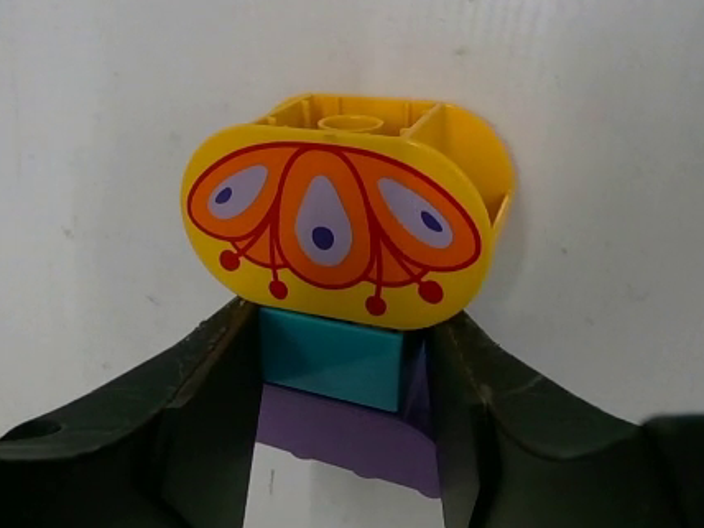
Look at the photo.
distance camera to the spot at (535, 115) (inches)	5.5
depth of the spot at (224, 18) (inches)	6.1
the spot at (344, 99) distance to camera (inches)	5.8
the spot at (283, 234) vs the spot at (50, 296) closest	spot at (283, 234)
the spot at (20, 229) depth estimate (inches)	8.0
